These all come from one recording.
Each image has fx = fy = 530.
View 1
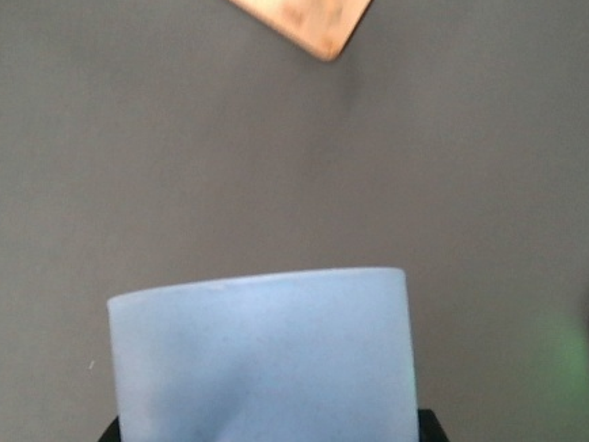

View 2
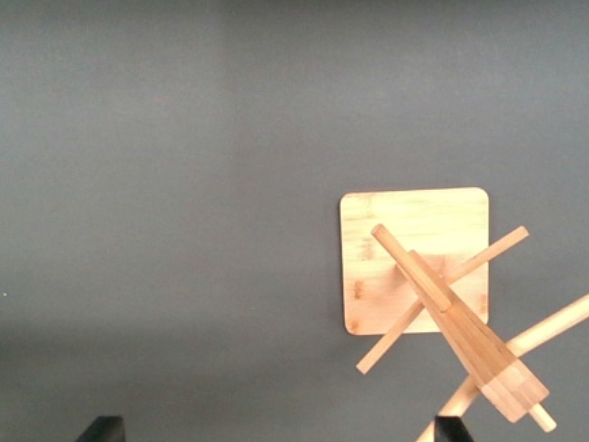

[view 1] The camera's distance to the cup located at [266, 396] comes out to 0.100 metres.
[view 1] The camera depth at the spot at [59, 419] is 0.581 metres.
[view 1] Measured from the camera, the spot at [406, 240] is 0.546 metres away.
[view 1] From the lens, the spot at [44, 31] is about 0.489 metres away.
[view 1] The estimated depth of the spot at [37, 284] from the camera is 0.544 metres.
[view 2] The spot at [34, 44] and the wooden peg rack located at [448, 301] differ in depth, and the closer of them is the wooden peg rack located at [448, 301].
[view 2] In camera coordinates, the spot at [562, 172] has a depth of 0.572 metres.
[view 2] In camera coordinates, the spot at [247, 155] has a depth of 0.589 metres.
